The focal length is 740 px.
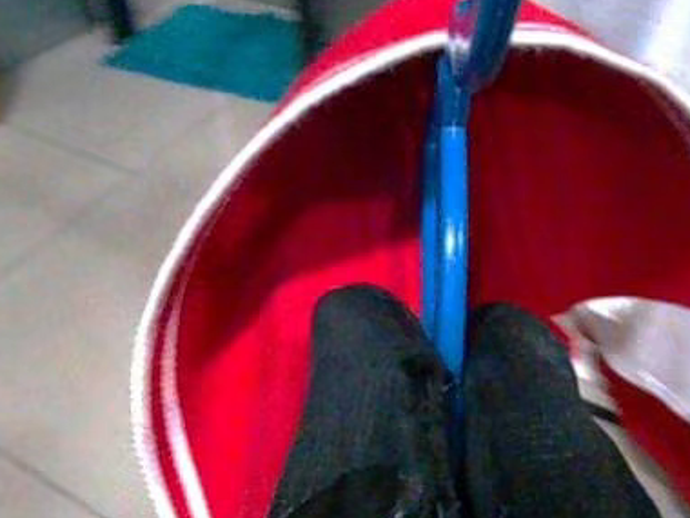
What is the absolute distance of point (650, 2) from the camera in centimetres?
46.6

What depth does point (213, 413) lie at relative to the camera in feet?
0.438

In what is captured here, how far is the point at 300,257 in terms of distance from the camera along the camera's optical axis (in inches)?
5.47

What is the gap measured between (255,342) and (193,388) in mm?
14

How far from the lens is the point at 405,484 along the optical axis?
0.200 ft

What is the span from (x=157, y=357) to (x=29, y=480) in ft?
3.150

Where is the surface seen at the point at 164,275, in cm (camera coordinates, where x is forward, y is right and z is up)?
(11.7, -2.8, -0.3)

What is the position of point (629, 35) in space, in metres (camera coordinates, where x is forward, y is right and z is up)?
(0.493, 0.194, 0.152)

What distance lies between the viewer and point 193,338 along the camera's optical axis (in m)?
0.132

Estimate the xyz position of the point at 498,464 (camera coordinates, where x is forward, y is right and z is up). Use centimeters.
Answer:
(6.9, 1.4, -1.9)

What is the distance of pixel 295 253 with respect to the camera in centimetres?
13.9

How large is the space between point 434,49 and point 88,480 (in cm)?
97.3

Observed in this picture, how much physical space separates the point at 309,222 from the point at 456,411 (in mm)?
65

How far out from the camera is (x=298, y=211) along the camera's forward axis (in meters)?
0.137

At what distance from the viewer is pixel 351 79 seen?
4.01 inches

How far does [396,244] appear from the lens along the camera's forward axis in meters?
0.140
